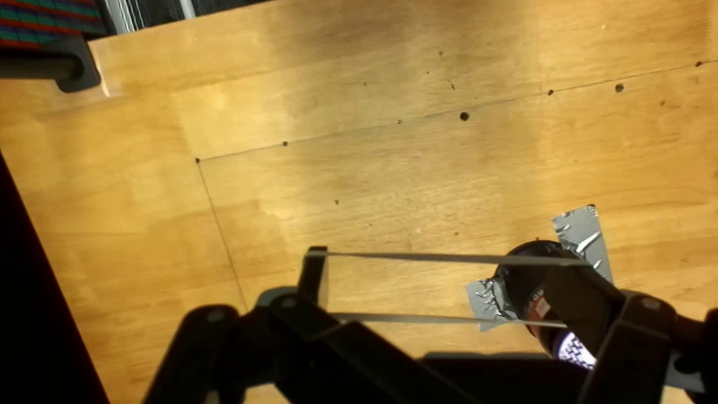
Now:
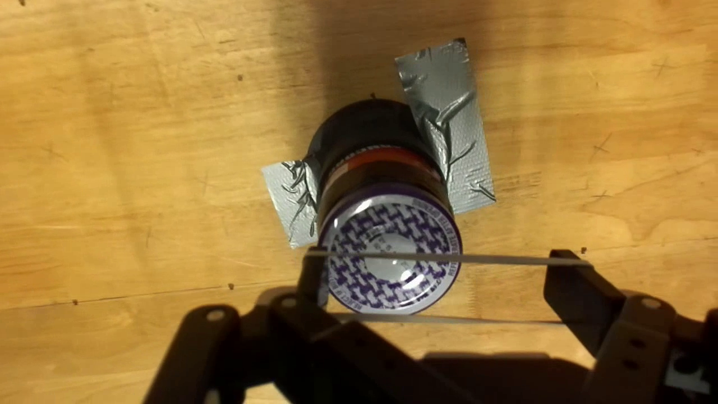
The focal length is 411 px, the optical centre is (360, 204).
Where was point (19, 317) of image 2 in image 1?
hidden
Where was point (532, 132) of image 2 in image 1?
[639, 253]
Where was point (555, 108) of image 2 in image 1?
[653, 238]
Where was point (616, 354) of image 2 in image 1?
on the gripper
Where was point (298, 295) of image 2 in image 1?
on the gripper
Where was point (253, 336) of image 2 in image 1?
on the gripper
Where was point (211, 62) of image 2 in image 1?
[440, 226]
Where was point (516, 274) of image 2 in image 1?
hidden
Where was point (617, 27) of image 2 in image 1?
[690, 192]
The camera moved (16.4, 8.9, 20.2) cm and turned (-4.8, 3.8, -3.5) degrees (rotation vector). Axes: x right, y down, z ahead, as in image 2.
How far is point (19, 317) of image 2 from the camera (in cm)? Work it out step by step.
Match in image 1: hidden, so can't triangulate
Estimated depth ≈ 36.2 cm
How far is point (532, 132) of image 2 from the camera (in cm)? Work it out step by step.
Match in image 1: (639, 253)
Lens distortion: small
With the camera's turn undone = (639, 253) rotated by (4.8, -3.8, 3.5) degrees = (597, 232)
Shift in y = 232 - 132 = 100 px
Pixels from centre = 232 - 204 = 28 px
Depth = (focal length × move down - pixels from centre × move ahead) / shift = (411 × 8.9 - 28 × 20.2) / 100 = (3657.9 - 565.6) / 100 = 3092.3 / 100 = 30.9 cm
